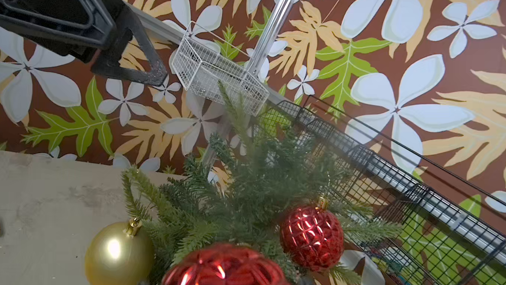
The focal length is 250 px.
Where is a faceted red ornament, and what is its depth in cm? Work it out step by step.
Pixel: (312, 237)
Opposite edges: (288, 253), (339, 222)
Span in the image = √((339 - 288)² + (253 - 222)²) = 60 px
Physical span ≈ 5.0 cm
Depth = focal length × physical span / span in the image = 250 × 5.0 / 60 = 20.8 cm
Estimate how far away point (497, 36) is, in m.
0.420
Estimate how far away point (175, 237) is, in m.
0.242
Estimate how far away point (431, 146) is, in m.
0.470
